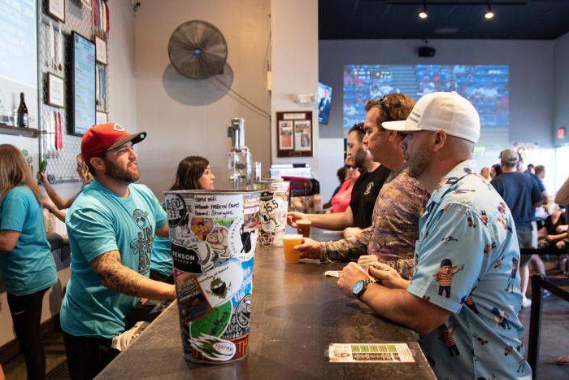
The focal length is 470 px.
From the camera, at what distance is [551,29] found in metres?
10.1

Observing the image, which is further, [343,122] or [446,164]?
[343,122]

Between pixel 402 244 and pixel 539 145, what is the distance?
1080 centimetres

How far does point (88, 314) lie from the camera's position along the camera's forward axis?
72.4 inches

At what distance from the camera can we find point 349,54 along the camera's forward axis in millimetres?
10865

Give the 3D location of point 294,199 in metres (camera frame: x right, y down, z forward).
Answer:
(0.08, 0.07, 3.52)

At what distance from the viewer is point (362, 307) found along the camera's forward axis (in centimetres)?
123

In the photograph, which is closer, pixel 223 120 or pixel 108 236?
pixel 108 236

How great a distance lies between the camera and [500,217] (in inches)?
46.7

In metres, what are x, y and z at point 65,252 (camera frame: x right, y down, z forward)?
(-2.10, 0.60, 4.53)

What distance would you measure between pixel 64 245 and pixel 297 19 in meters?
3.77

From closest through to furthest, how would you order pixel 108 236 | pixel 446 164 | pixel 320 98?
pixel 446 164 → pixel 108 236 → pixel 320 98

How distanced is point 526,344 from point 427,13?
22.1ft

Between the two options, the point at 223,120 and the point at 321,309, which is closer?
the point at 321,309

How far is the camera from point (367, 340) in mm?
988

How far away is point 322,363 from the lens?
0.86 m

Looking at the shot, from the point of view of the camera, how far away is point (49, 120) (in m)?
4.35

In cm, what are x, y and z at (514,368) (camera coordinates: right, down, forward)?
(58, 45, 120)

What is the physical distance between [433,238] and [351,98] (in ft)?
33.0

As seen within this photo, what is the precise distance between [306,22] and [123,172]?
4.48 m

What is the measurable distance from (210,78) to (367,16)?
416cm

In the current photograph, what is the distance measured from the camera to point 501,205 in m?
1.22

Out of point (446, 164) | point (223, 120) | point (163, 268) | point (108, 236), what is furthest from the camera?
point (223, 120)
